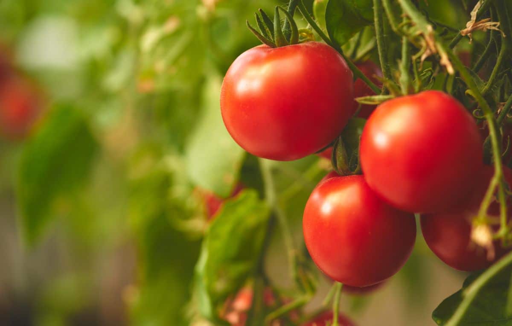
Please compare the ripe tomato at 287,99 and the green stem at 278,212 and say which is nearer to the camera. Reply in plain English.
Of the ripe tomato at 287,99 and the green stem at 278,212, the shallower in depth is the ripe tomato.
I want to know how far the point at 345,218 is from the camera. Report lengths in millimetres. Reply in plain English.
The range from the camera to the point at 345,218 is 349 mm.
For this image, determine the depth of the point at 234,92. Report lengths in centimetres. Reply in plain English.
The point at 234,92 sits 35.4 cm from the camera.
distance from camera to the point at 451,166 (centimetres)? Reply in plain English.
The point at 451,166 lies at roughly 32.1 cm from the camera.
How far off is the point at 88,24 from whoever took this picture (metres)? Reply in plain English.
The camera sees the point at 88,24 at a depth of 0.730 m.
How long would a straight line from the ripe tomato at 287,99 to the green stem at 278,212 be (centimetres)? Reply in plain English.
The ripe tomato at 287,99 and the green stem at 278,212 are 18.1 cm apart.
